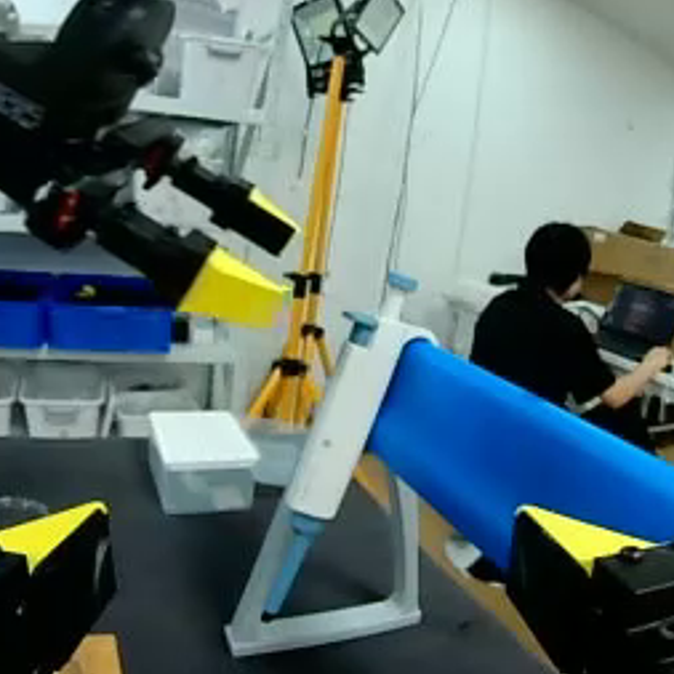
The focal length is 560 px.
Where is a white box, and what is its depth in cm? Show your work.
Location: (201, 451)
Endpoints: (150, 462), (257, 462)
Apparent size = 257 − 150 = 107 px
Physical size ≈ 11.3 cm
Distance = focal length × physical size ÷ apparent size = 560 × 11.3 ÷ 107 = 59.1 cm
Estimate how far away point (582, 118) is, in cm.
301.5
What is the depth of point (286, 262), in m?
2.505
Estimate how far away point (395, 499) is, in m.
0.395
